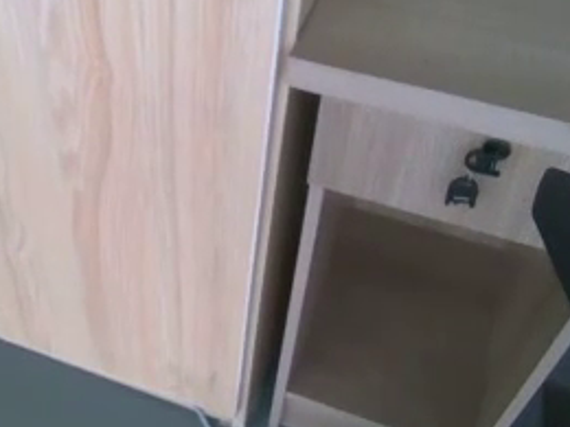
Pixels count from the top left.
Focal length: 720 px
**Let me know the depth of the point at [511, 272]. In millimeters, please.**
The depth is 1088 mm.

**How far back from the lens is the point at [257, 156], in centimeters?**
Depth: 65 cm.

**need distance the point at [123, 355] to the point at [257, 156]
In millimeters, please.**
roughly 449 mm

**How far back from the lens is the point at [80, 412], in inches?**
42 in.

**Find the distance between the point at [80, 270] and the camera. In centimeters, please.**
Somewhere near 86 cm.

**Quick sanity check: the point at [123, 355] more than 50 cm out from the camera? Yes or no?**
yes

